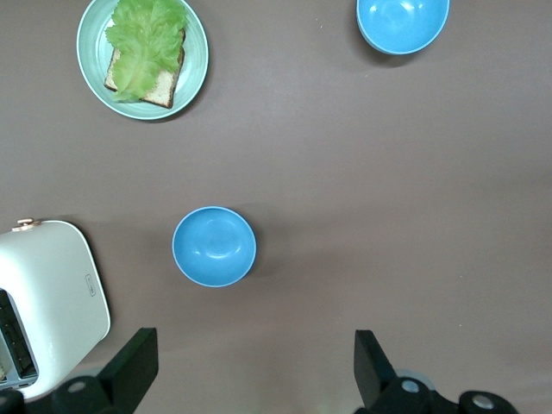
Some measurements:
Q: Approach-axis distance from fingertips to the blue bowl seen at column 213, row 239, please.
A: Roughly 41.6 centimeters.
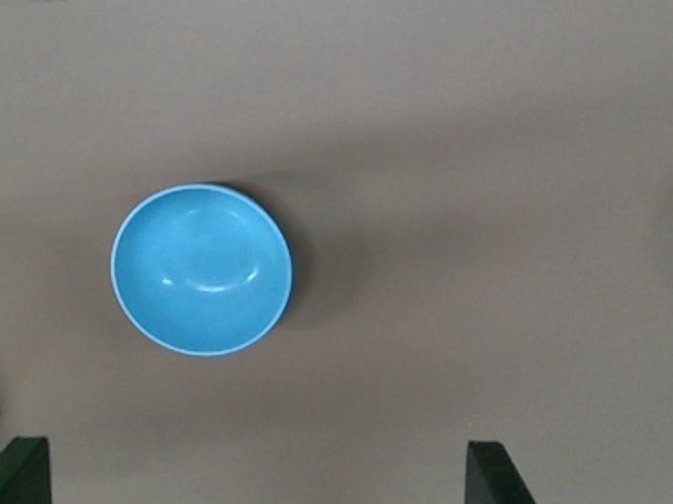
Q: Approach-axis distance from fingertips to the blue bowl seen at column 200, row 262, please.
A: Roughly 40.3 centimeters.
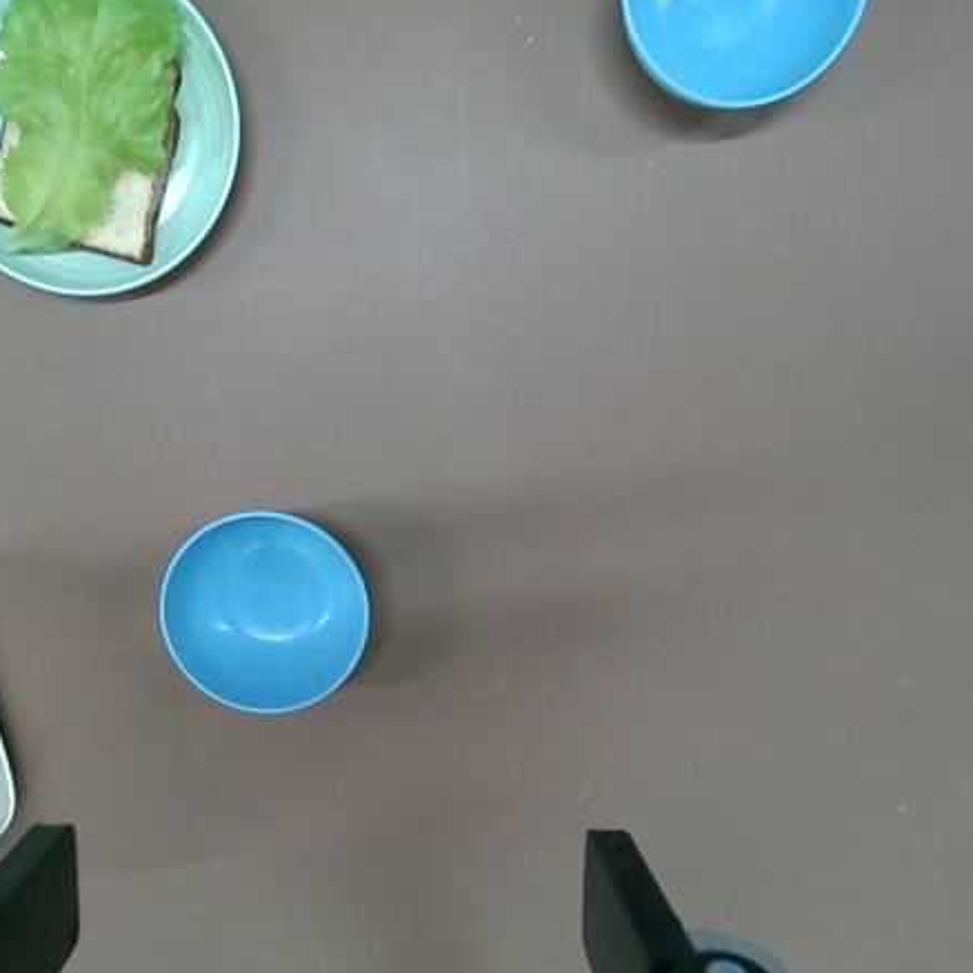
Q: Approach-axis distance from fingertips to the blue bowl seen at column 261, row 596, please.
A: Roughly 43.1 centimeters.
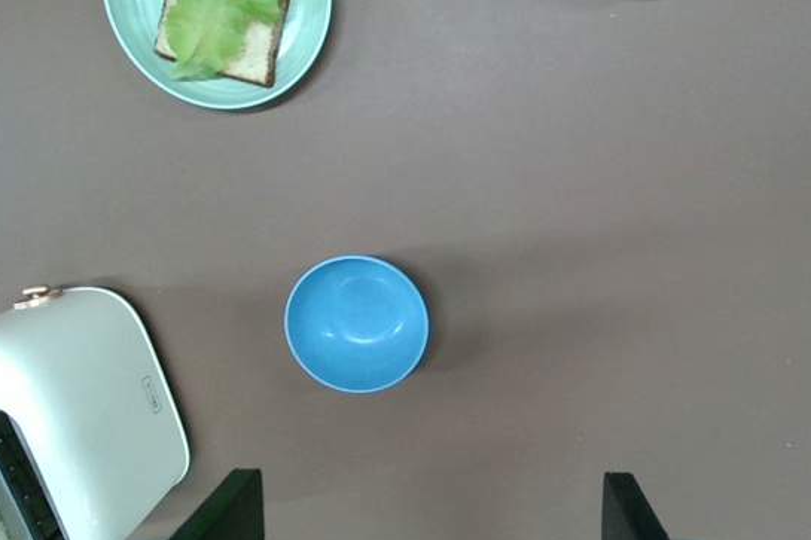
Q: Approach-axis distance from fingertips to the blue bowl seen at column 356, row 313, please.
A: Roughly 41.9 centimeters.
